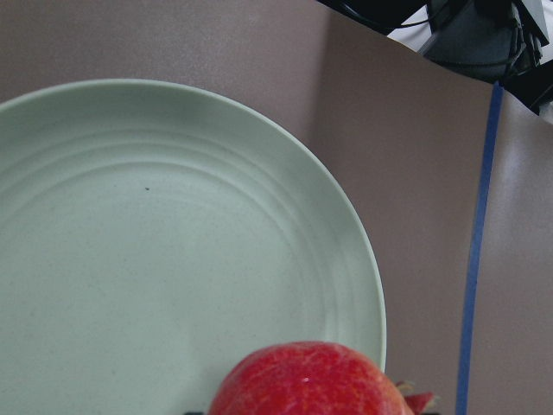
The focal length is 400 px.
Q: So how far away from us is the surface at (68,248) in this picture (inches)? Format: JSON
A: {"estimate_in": 7}
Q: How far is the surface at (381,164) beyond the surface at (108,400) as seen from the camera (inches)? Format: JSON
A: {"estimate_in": 3}
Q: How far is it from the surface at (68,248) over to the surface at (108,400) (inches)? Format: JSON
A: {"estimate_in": 3}
